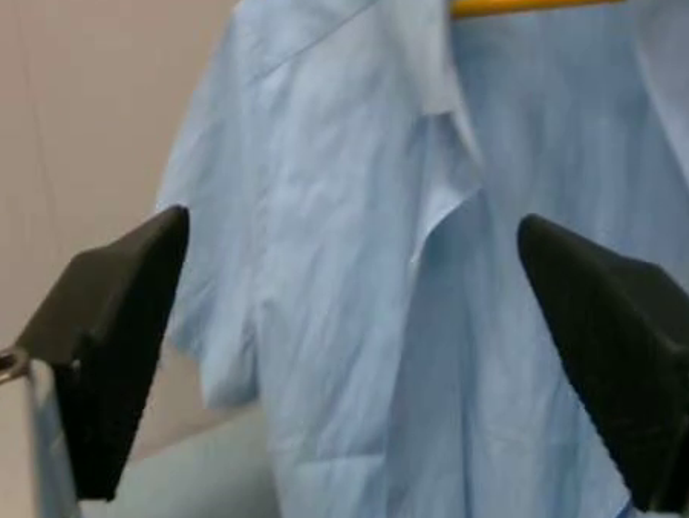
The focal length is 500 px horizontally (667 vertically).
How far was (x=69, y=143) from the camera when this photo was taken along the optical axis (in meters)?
0.562

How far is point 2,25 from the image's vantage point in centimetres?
51.4

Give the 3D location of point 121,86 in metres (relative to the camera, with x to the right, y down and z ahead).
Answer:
(-0.271, -0.157, 0.583)

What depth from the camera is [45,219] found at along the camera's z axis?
1.833 ft

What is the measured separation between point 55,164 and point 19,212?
0.187ft

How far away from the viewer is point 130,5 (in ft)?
1.899

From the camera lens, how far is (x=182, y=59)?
61.6 cm

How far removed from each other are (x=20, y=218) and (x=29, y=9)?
17.6cm

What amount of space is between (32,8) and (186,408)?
0.417 m

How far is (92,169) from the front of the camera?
0.578 metres

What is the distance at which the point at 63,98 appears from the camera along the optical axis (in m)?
0.553

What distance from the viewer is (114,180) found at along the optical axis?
59.1 cm

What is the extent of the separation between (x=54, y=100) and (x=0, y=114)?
0.183ft

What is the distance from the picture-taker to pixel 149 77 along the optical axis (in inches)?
23.56

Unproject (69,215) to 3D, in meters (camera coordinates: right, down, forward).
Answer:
(-0.328, -0.039, 0.571)

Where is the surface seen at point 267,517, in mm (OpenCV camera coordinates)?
(-103, 254, 657)
